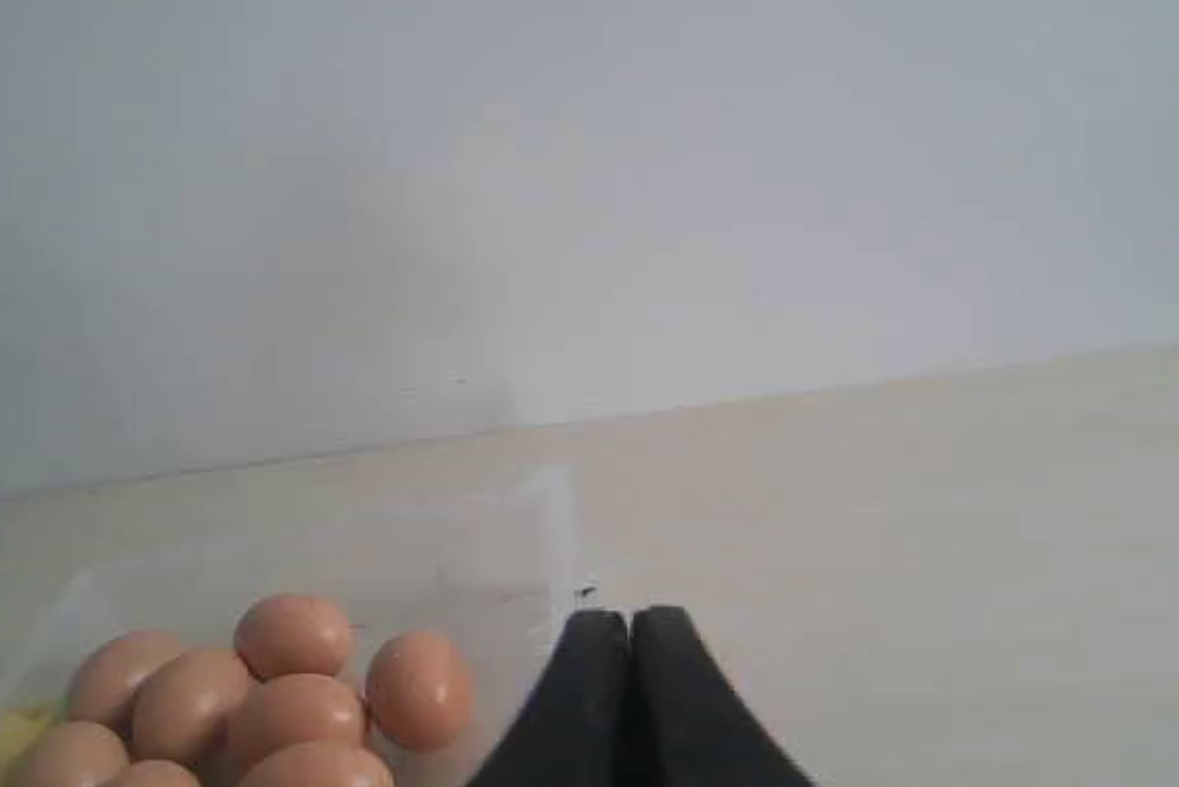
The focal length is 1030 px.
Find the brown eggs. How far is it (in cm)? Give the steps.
Location: (263, 743)
Opposite edges: (226, 742), (358, 700)
Span in pixels = √((358 - 226)² + (742 - 700)²) = 139 px
Real span ≈ 5.6 cm
Depth = focal length × real span / span in pixels = 1030 × 5.6 / 139 = 41.5 cm
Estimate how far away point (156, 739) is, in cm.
41.7
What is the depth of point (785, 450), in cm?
64.8
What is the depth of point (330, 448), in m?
0.730
